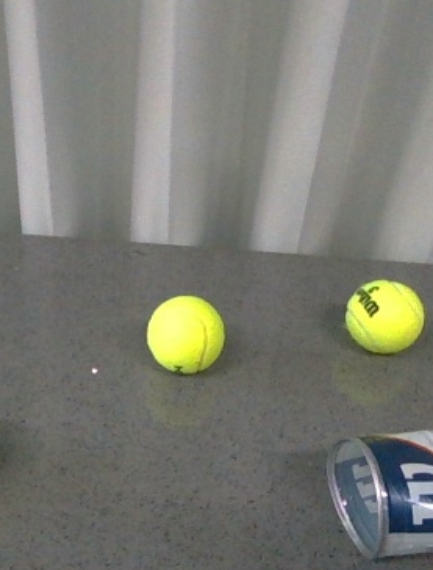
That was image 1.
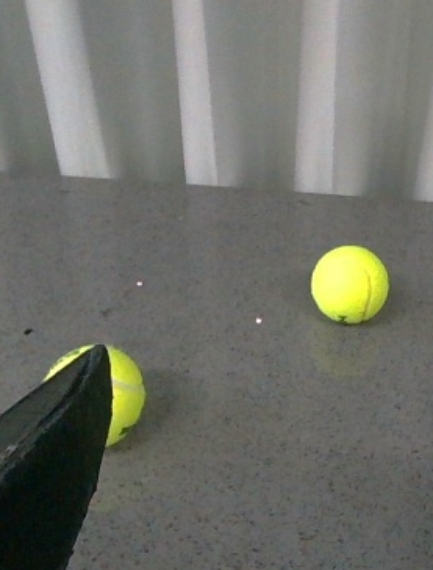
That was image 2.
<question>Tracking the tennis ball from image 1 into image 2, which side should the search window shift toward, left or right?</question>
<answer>Right.</answer>
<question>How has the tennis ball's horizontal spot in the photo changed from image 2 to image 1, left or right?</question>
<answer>Left.</answer>
